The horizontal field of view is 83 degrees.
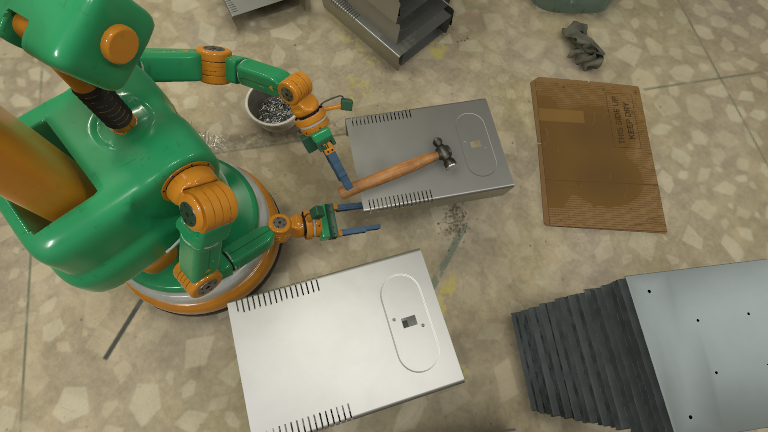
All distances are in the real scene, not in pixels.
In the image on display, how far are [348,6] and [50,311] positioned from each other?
49.85 inches

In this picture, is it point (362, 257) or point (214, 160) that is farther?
point (362, 257)

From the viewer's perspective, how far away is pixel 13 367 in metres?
1.097

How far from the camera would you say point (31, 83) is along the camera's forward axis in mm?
1372

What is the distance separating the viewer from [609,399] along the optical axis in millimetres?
805

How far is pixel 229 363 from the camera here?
1.130 meters

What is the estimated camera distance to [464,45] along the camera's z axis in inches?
59.99

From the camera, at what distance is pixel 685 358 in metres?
0.684

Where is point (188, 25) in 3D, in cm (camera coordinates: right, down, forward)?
(-66.4, -64.7, 148.3)

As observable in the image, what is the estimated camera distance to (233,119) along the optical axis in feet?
4.500

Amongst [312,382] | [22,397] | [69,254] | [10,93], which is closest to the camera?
[69,254]

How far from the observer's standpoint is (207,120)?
1365 mm

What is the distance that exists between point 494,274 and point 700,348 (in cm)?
59.3

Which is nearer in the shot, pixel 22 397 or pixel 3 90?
pixel 22 397

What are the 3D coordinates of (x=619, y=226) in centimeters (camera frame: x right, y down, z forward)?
(71.1, 3.2, 131.7)

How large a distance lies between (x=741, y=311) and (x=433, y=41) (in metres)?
1.186

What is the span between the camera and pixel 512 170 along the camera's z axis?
1369 millimetres

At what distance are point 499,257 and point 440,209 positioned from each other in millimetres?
221

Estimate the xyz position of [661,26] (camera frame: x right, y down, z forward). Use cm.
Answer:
(102.2, -69.8, 160.7)

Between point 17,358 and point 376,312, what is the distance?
98.0 centimetres

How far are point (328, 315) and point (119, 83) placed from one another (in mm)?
486

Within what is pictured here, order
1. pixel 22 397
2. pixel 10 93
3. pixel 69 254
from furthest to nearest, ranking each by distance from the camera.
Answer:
pixel 10 93 > pixel 22 397 > pixel 69 254
